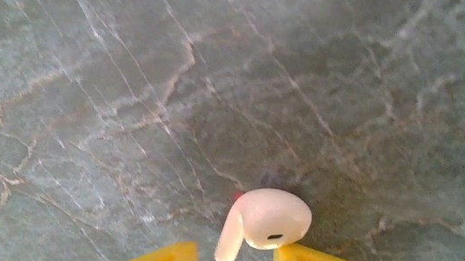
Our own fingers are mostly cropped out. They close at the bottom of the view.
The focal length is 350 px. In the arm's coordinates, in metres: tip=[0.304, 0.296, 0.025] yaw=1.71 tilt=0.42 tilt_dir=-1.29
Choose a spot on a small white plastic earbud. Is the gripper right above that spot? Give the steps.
Small white plastic earbud: at (269, 218)
Where the gripper would land: (236, 257)
Gap right in the picture ≈ 0.008 m
Gap up in the picture ≈ 0.016 m
Picture right, in the arm's axes = (cos(yaw), sin(yaw)) = (cos(1.71), sin(1.71)) = (-0.139, 0.990)
Picture up, in the arm's axes = (-sin(yaw), cos(yaw)) = (-0.990, -0.139)
Move = gap right × picture right + gap up × picture up = 0.008 × (-0.139, 0.990) + 0.016 × (-0.990, -0.139) = (-0.017, 0.006) m
New position = tip + move = (0.304, 0.296) + (-0.017, 0.006) = (0.287, 0.302) m
Distance to move = √((-0.017)² + 0.006²) = 0.018 m
Lined up (within 0.02 m)? 0.018 < 0.02, so yes
